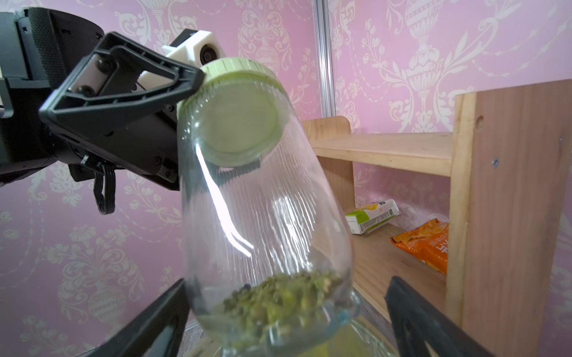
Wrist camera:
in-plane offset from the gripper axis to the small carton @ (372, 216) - 7.9 inches to the right, 8.1 inches down
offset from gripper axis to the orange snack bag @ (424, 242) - 9.5 inches to the right, 6.6 inches down
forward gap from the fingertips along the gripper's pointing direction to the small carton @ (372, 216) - 12.7 inches
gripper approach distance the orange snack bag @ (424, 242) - 8.1 inches
